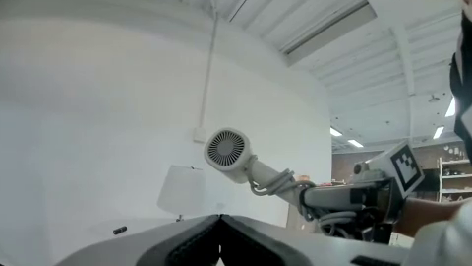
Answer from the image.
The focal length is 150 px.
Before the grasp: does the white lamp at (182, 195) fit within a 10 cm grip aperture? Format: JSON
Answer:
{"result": false}
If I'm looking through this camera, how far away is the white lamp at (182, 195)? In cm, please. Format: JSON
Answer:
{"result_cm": 52.2}
